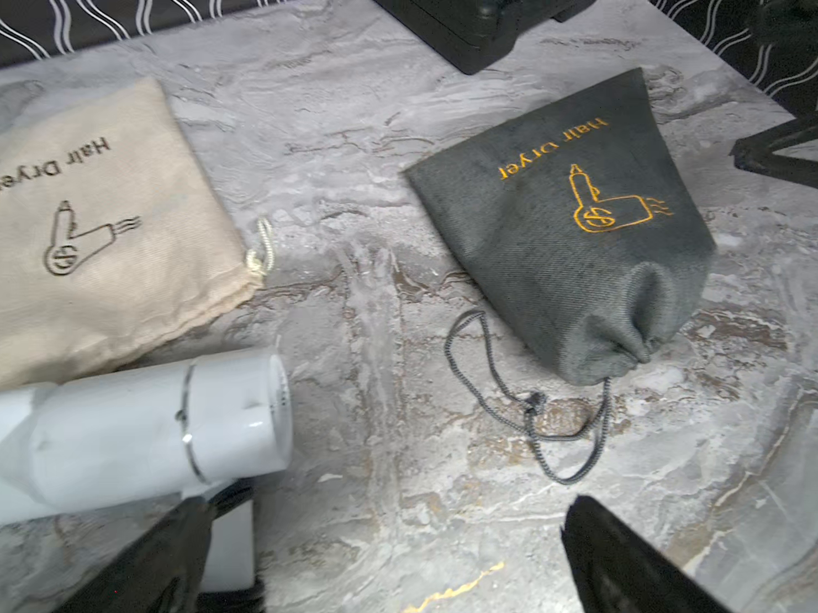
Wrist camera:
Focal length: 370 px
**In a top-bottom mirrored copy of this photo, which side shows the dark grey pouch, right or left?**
Right.

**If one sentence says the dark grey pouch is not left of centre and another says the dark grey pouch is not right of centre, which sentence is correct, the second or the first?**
The first.

